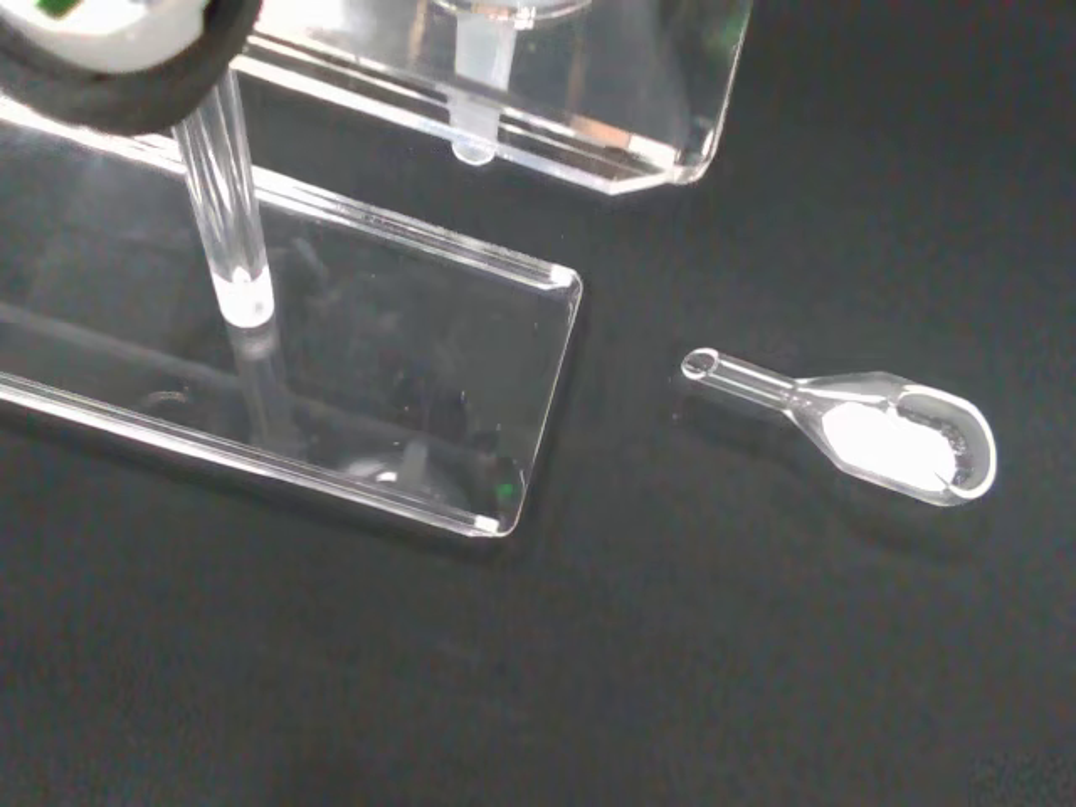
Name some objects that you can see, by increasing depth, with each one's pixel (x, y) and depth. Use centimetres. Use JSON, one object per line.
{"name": "clear acrylic stand", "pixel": [607, 96], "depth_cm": 15.4}
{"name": "translucent plastic tube", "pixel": [212, 142], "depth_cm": 23.3}
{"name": "clear acrylic stand", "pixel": [327, 343], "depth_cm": 32.6}
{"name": "clear glass scoop", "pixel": [927, 444], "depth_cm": 34.4}

